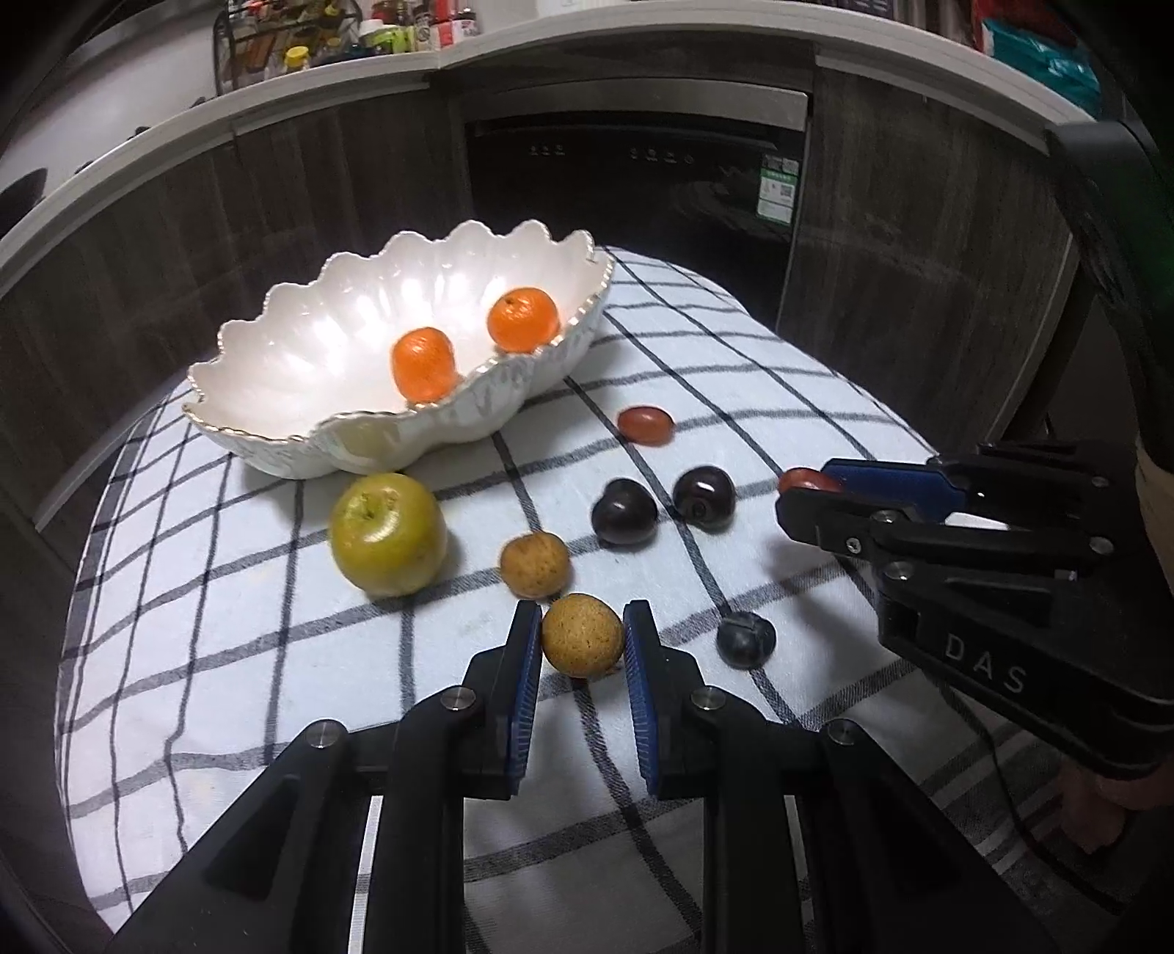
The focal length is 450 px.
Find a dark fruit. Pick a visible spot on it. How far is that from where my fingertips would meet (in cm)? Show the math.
Where the fingertips would meet: at (580, 617), depth ≈ 13.1 cm
Dark fruit: at (625, 511), depth ≈ 17.5 cm
Ahead = object depth − fingertip depth = 17.5 − 13.1 = 4.4 cm
Right of the fingertips ≈ 1.7 cm
Down from the fingertips ≈ -3.0 cm
Distance = √(ahead² + right² + down²) = √(4.4² + 1.7² + (-3.0)²) = 5.6 cm
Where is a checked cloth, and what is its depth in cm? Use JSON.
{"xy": [218, 630], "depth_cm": 15.6}
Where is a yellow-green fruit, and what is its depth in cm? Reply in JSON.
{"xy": [389, 534], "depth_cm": 14.9}
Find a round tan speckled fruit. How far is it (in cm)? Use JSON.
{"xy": [580, 627], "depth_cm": 10.7}
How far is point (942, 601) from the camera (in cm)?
6.3
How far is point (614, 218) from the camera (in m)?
0.568
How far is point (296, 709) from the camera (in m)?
0.136
